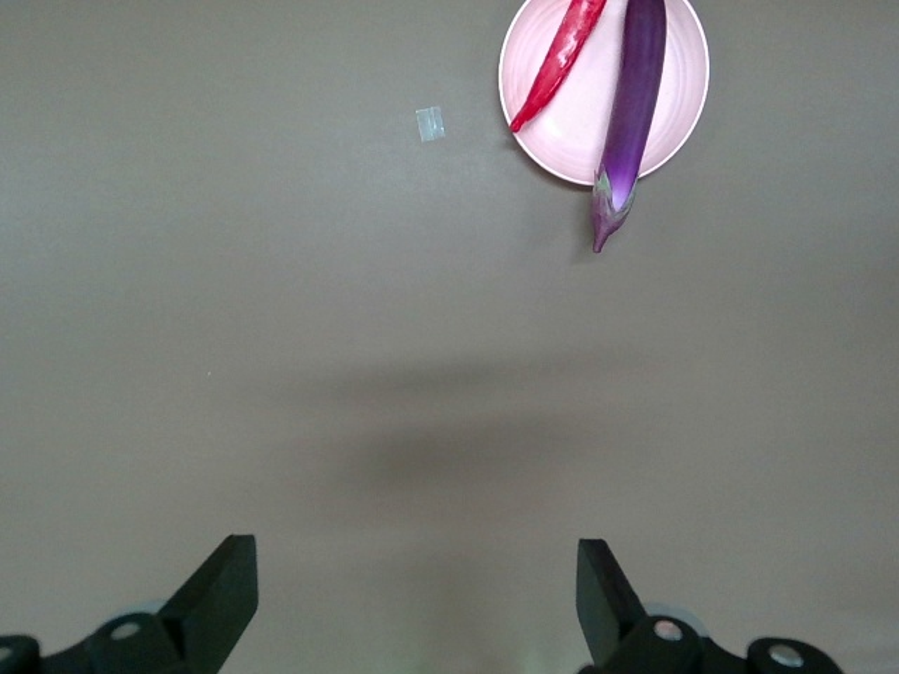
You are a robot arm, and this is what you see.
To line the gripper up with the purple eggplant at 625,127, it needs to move 6.5 inches to the right.
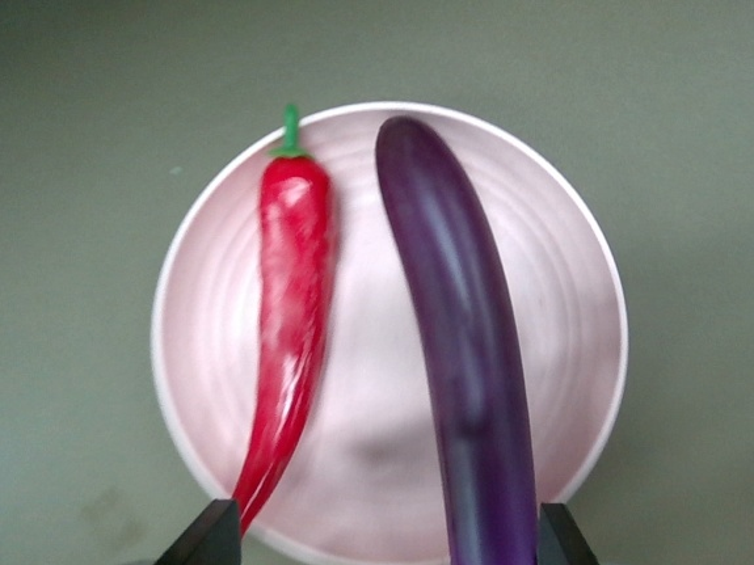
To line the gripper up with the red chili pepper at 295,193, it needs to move 1.6 inches to the left.
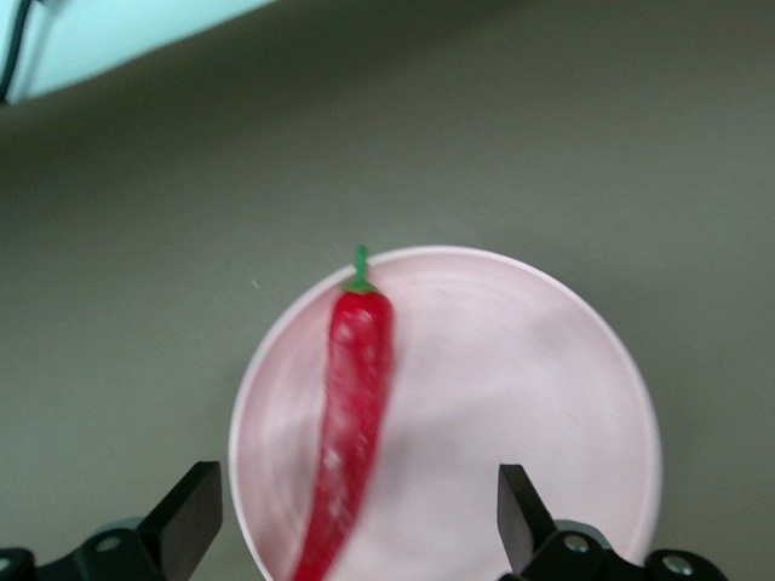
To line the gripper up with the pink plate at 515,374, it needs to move 2.9 inches to the right.
